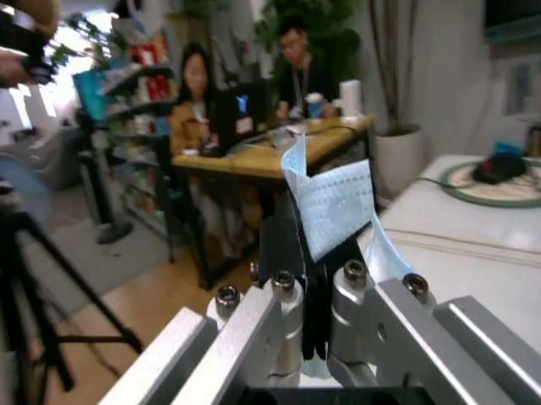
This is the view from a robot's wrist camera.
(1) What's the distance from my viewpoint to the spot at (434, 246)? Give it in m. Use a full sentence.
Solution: From the viewpoint of this photo, the spot at (434, 246) is 0.440 meters away.
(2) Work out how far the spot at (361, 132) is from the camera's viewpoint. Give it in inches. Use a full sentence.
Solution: The distance between the lens and the spot at (361, 132) is 57.5 inches.
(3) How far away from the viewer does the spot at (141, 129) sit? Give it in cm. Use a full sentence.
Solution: The distance between the lens and the spot at (141, 129) is 287.3 centimeters.
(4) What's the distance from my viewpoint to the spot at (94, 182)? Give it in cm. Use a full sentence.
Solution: The distance from the camera to the spot at (94, 182) is 333.3 centimeters.
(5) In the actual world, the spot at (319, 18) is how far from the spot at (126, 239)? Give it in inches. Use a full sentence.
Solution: The direct distance between the spot at (319, 18) and the spot at (126, 239) works out to 103.4 inches.
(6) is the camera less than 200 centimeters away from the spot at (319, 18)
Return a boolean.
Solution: False
